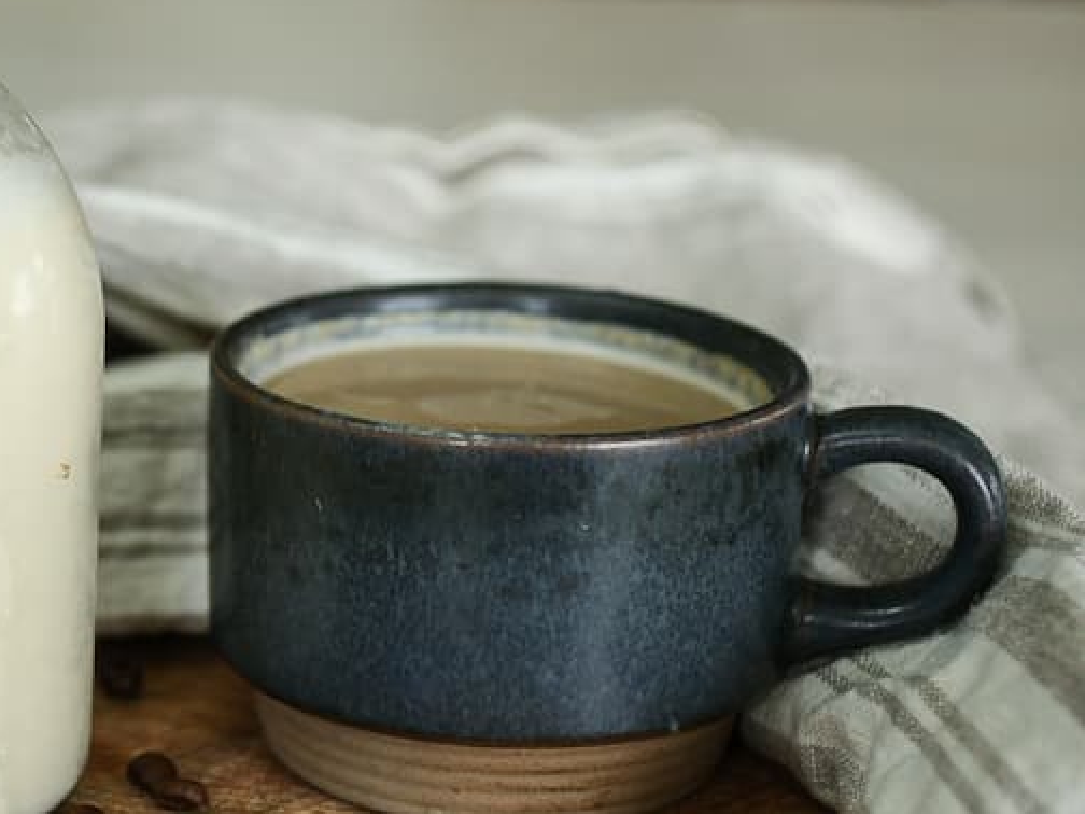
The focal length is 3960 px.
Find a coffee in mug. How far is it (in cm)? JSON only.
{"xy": [502, 388], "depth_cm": 67.1}
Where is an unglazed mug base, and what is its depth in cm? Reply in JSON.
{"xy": [491, 769], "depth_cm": 62.7}
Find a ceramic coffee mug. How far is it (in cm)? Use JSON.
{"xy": [539, 556], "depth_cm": 61.1}
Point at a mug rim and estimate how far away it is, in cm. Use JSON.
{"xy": [528, 306], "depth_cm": 69.0}
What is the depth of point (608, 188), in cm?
88.8
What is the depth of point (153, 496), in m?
0.72
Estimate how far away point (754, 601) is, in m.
0.63
